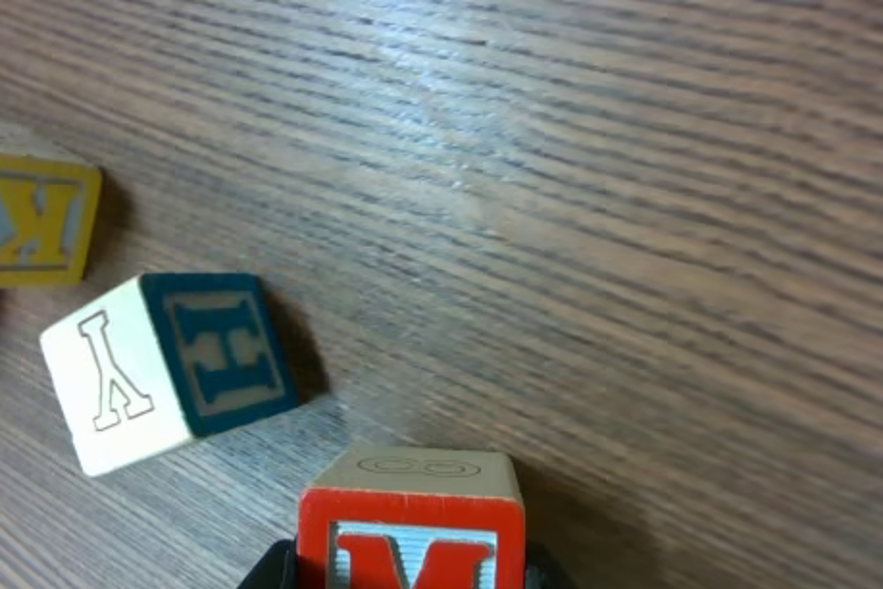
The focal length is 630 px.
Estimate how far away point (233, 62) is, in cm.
12.4
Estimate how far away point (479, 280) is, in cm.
10.8
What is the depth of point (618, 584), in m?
0.104
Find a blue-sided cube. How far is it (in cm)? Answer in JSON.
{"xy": [231, 376], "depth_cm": 11.3}
